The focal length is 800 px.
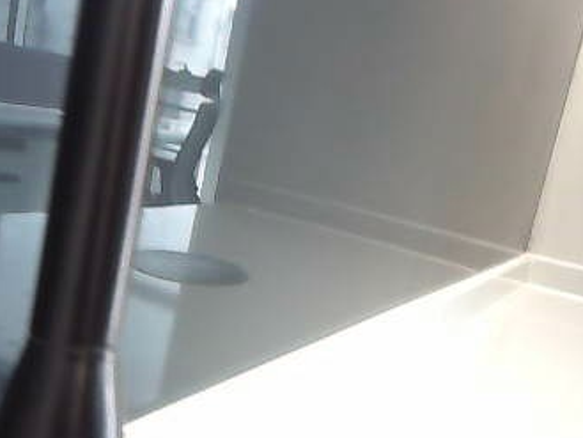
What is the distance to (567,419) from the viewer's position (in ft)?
2.28

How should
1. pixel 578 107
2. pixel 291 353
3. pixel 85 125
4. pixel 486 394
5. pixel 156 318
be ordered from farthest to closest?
pixel 578 107 > pixel 486 394 > pixel 291 353 > pixel 156 318 > pixel 85 125

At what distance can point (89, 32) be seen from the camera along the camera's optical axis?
202mm

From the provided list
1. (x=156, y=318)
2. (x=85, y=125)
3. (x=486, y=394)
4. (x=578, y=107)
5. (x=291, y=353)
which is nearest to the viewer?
(x=85, y=125)

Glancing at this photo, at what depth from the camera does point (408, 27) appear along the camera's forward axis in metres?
0.63

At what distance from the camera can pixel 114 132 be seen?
8.02 inches

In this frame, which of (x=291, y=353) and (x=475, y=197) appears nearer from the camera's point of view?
(x=291, y=353)

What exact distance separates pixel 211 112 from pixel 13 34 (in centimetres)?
14.0

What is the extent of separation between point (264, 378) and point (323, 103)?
0.18m

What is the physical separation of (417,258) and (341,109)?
0.880 feet

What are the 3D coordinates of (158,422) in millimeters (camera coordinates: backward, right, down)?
(-409, -68, 105)

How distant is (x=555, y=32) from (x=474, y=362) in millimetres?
511

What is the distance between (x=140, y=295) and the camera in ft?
1.29

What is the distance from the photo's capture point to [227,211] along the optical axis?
45.2cm

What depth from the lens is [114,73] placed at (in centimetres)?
20.2

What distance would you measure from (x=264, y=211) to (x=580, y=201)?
0.91 m

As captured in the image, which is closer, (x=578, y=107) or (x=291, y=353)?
(x=291, y=353)

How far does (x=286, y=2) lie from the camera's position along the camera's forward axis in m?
0.46

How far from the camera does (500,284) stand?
1.14 meters

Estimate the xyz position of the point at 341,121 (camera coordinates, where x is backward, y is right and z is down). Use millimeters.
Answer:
(-564, 35, -68)

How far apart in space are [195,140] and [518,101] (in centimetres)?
68.7

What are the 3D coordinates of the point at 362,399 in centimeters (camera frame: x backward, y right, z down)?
(-65.3, 5.8, 14.9)

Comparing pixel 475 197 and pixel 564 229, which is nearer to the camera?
pixel 475 197
